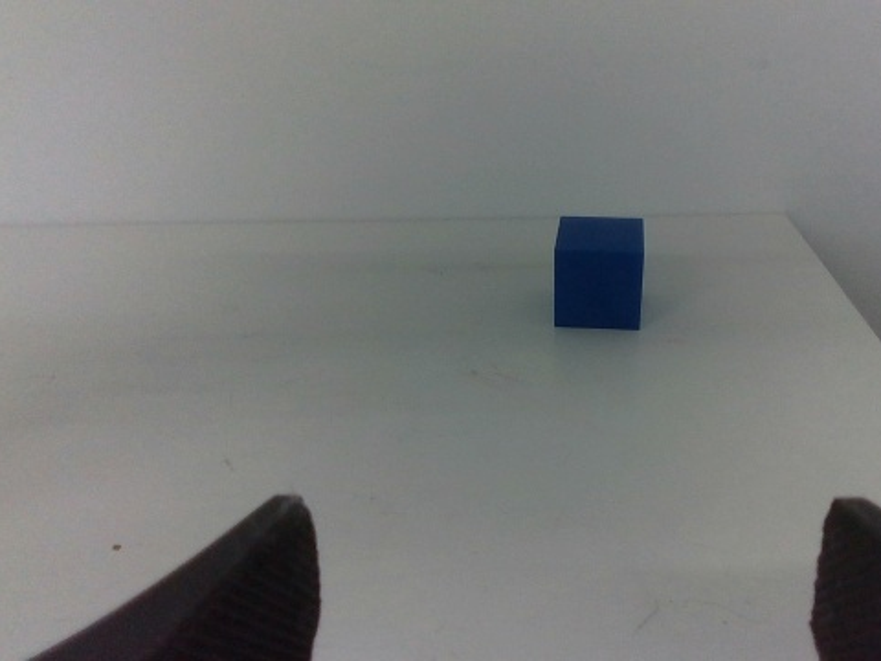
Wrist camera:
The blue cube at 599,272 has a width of 5.0 centimetres.
